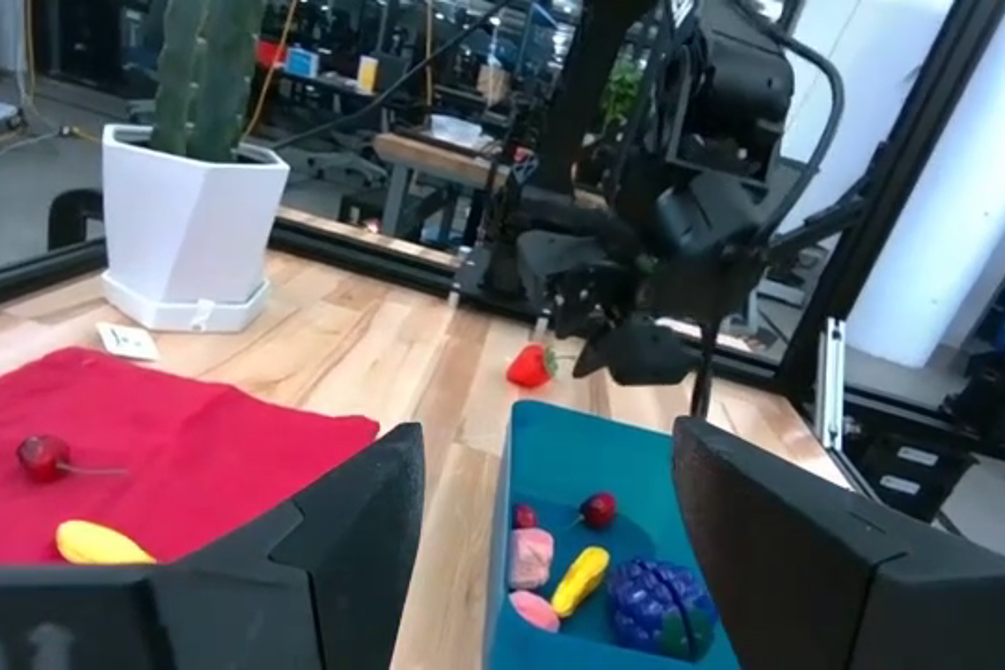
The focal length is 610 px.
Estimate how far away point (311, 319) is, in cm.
58.5
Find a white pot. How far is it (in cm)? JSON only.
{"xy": [188, 207], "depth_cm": 44.6}
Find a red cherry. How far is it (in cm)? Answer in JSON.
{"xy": [527, 523], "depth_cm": 36.2}
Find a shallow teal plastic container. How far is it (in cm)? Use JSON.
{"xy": [577, 455], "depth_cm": 40.8}
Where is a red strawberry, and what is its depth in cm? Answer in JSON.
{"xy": [531, 371], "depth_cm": 57.5}
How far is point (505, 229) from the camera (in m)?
0.699
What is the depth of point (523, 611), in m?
0.292
